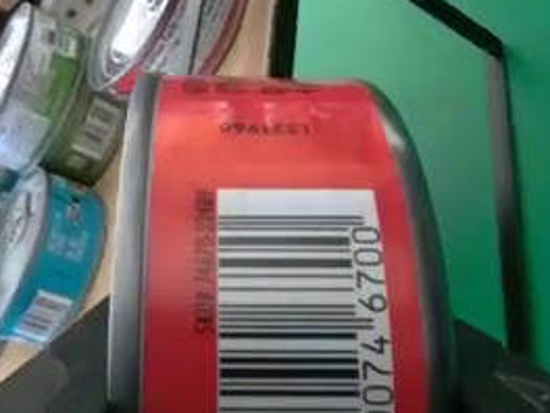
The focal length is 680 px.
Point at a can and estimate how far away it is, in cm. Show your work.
Pixel: (273, 303)
Opposite edges: (111, 307), (446, 307)
Apparent span = 446 − 111 = 335 px
Actual span ≈ 3.3 cm
Distance = focal length × actual span ÷ apparent span = 680 × 3.3 ÷ 335 = 6.7 cm
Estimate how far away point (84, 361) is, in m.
0.071
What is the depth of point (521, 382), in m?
0.066
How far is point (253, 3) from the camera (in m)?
0.280
